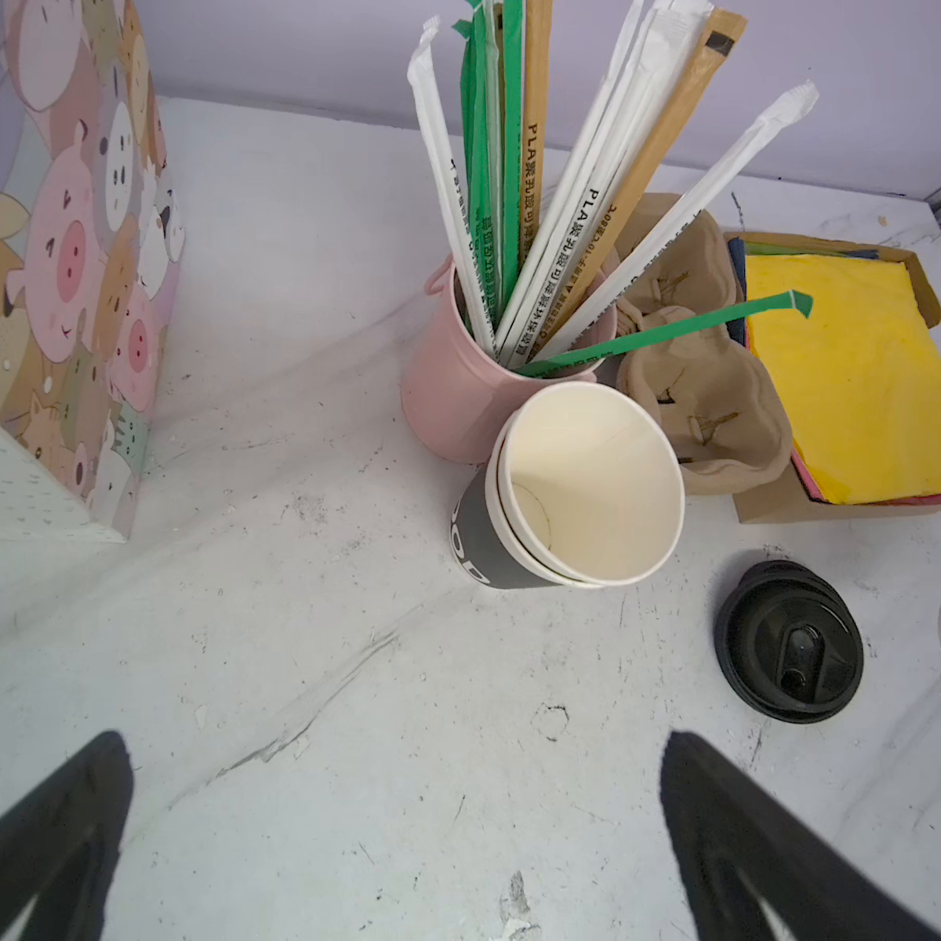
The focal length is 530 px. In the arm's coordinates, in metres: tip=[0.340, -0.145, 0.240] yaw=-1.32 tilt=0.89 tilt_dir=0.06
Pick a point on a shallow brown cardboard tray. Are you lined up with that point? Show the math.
Shallow brown cardboard tray: pixel (775, 501)
Spot straight below the gripper: (319, 724)
Offset right in the picture ≈ 0.308 m
Offset up in the picture ≈ 0.129 m
Picture right, in the arm's axes = (cos(yaw), sin(yaw)) = (cos(-1.32), sin(-1.32)) = (0.248, -0.969)
Picture up, in the arm's axes = (-sin(yaw), cos(yaw)) = (0.969, 0.248)
Move = offset right × picture right + offset up × picture up = 0.308 × (0.248, -0.969) + 0.129 × (0.969, 0.248) = (0.201, -0.266) m
Target = tip + move = (0.340, -0.145) + (0.201, -0.266) = (0.541, -0.411) m
Length of the move = √(0.201² + (-0.266)²) = 0.333 m
Lined up (within 0.02 m)? 0.333 ≥ 0.02, so no
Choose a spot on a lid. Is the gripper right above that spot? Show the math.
Lid: pixel (786, 629)
Spot straight below the gripper: (319, 724)
Offset right in the picture ≈ 0.294 m
Offset up in the picture ≈ 0.048 m
Picture right, in the arm's axes = (cos(yaw), sin(yaw)) = (cos(-1.32), sin(-1.32)) = (0.248, -0.969)
Picture up, in the arm's axes = (-sin(yaw), cos(yaw)) = (0.969, 0.248)
Move = offset right × picture right + offset up × picture up = 0.294 × (0.248, -0.969) + 0.048 × (0.969, 0.248) = (0.119, -0.273) m
Target = tip + move = (0.340, -0.145) + (0.119, -0.273) = (0.459, -0.418) m
Length of the move = √(0.119² + (-0.273)²) = 0.298 m
Lined up (within 0.02 m)? 0.298 ≥ 0.02, so no
